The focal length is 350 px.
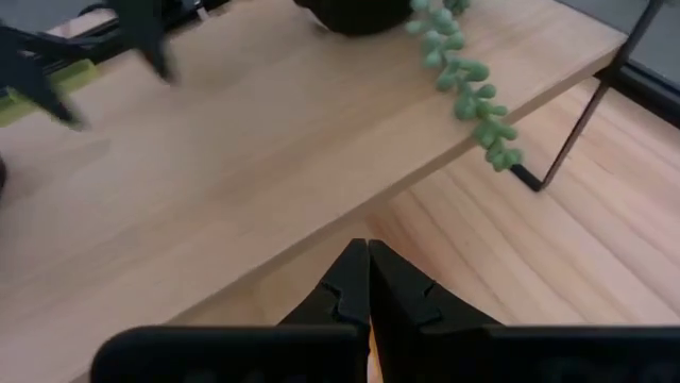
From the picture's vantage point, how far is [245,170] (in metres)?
0.180

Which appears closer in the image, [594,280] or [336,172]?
[336,172]

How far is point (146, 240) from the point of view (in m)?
0.169

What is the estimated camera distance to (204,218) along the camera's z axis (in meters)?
0.170

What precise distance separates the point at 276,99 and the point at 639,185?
30.2 centimetres

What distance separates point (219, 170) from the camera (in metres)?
0.184

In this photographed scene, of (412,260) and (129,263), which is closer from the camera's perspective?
(129,263)

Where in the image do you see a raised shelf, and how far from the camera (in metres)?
(213, 181), 0.181 metres

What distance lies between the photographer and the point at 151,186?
0.187 m

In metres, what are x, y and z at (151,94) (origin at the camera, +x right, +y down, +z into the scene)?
(-0.124, -0.067, 0.231)

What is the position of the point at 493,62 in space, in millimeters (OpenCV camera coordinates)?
(84, -70, 184)

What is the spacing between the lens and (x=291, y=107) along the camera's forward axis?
0.198 meters

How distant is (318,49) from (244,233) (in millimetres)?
130

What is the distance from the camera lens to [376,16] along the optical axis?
0.195m

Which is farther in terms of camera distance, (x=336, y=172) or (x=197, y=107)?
(x=197, y=107)

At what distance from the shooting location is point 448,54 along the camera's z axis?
0.182 metres

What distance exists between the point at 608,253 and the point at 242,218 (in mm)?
273

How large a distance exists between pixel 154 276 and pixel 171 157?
0.229 feet
